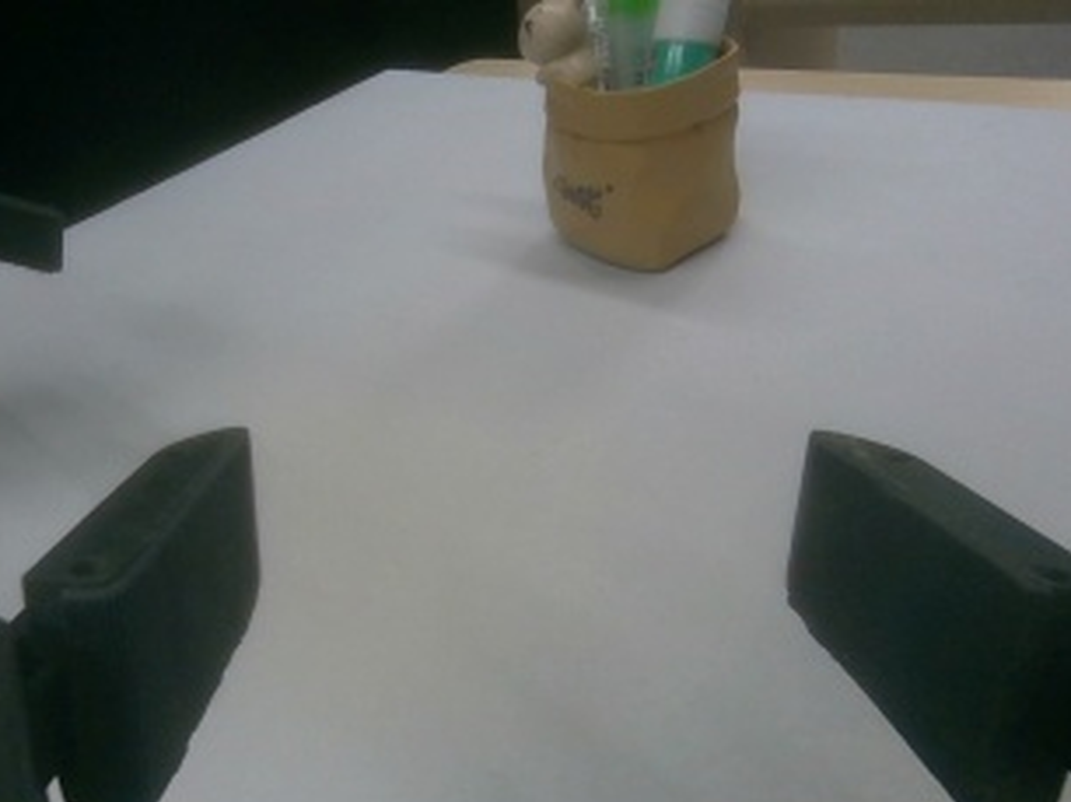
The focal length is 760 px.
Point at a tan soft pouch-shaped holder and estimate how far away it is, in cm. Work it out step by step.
Location: (638, 148)
Edges: (544, 154), (733, 154)
Apparent size = 733 - 544 = 189 px
Real size ~ 7.6 cm
Distance = focal length * real size / apparent size = 760 * 7.6 / 189 = 30.6 cm
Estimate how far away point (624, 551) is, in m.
0.215
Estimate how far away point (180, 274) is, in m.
0.419
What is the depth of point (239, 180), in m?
0.515
